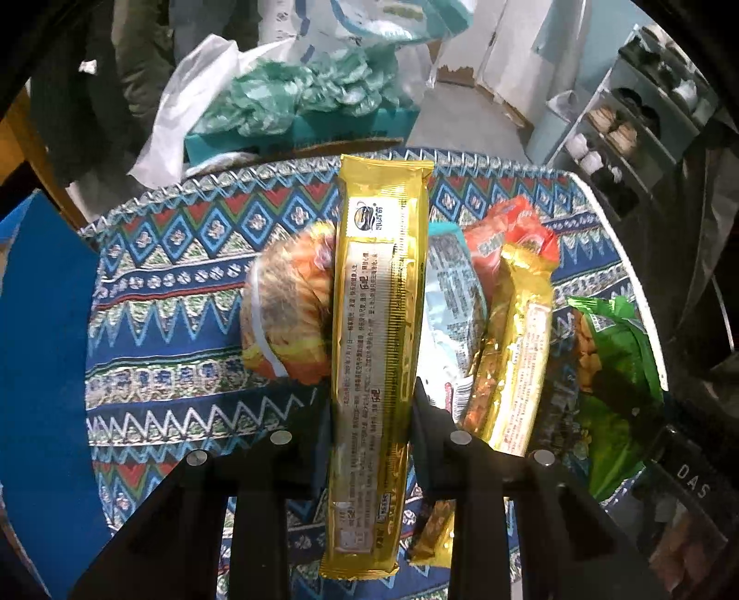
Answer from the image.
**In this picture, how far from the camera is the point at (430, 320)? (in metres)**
roughly 0.173 metres

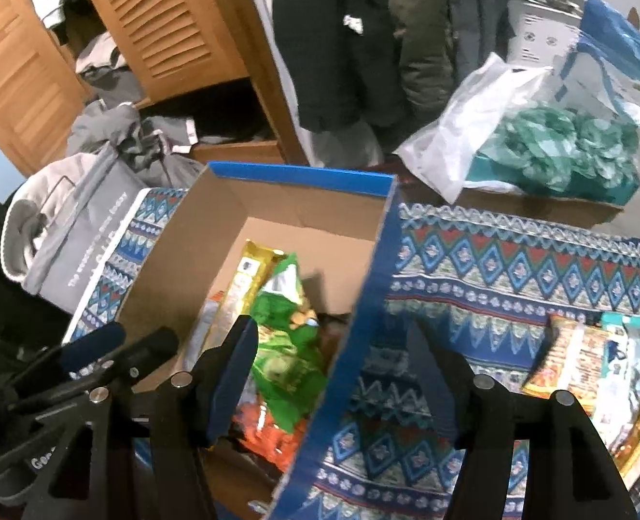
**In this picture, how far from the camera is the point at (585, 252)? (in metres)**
roughly 0.243 metres

